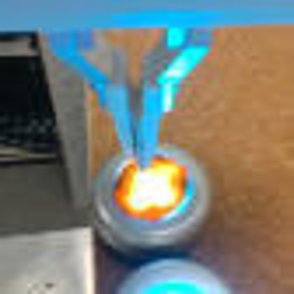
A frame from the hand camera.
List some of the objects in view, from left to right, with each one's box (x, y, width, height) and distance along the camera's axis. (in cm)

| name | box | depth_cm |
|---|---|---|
| black keyboard | [0, 56, 60, 98] | 165.7 |
| round silver metal container | [94, 144, 116, 115] | 18.6 |
| round silver metal container | [116, 259, 115, 35] | 17.2 |

